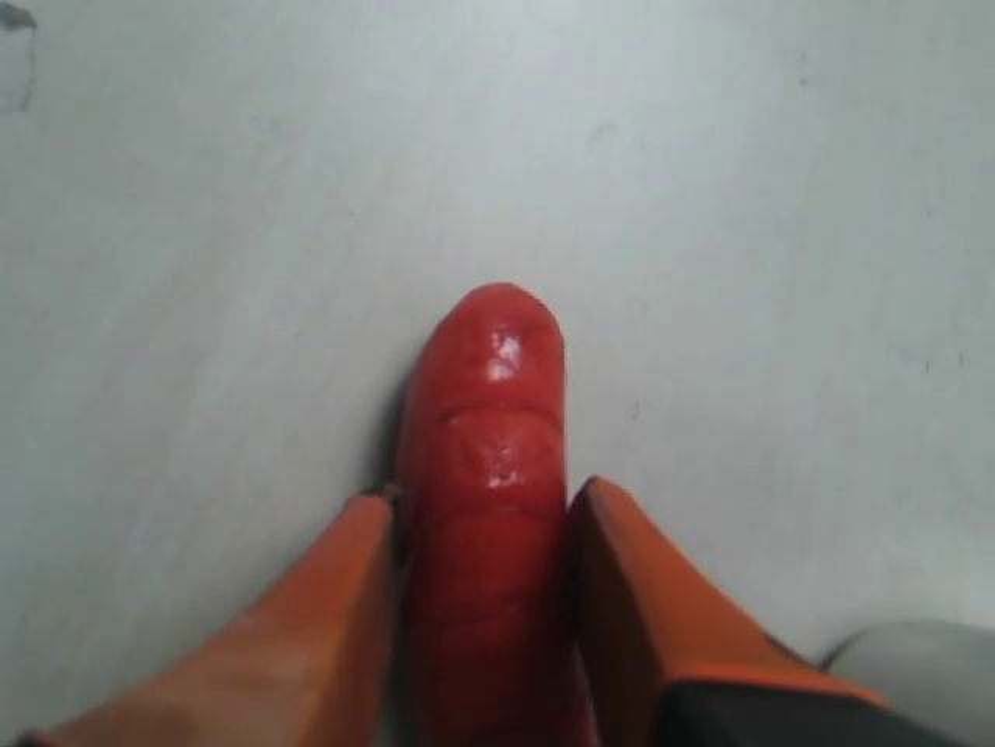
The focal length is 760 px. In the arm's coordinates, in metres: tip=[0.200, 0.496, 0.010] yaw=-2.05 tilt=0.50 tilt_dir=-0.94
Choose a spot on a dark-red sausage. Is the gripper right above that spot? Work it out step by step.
Dark-red sausage: at (481, 467)
Going straight down, the gripper lands at: (491, 542)
Error right in the picture ~ -0.006 m
Error up in the picture ~ 0.013 m
Picture right, in the arm's axes = (cos(yaw), sin(yaw)) = (cos(-2.05), sin(-2.05)) = (-0.461, -0.887)
Picture up, in the arm's axes = (-sin(yaw), cos(yaw)) = (0.887, -0.461)
Move = error right * picture right + error up * picture up = -0.006 * (-0.461, -0.887) + 0.013 * (0.887, -0.461) = (0.014, -0.001) m
Goal = tip + move = (0.200, 0.496) + (0.014, -0.001) = (0.214, 0.495) m
Length of the move = sqrt(0.014**2 + (-0.001)**2) = 0.014 m
Lined up (within 0.02 m)? 0.014 < 0.02, so yes
